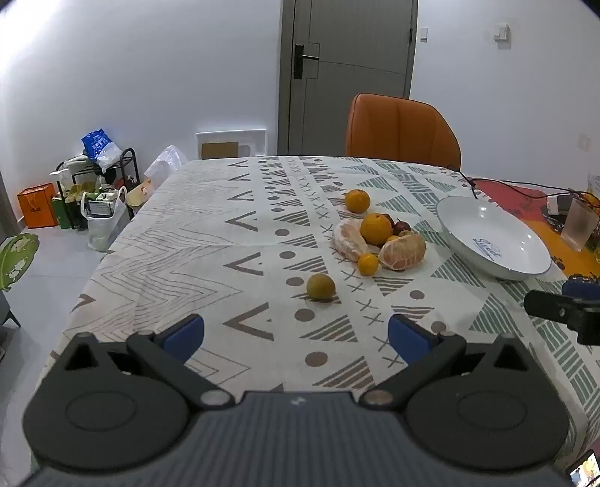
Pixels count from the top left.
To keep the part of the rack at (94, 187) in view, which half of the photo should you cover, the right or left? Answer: Right
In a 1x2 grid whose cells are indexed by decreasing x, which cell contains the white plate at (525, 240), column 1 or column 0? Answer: Column 0
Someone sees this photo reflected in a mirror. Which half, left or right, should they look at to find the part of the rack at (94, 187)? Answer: Right
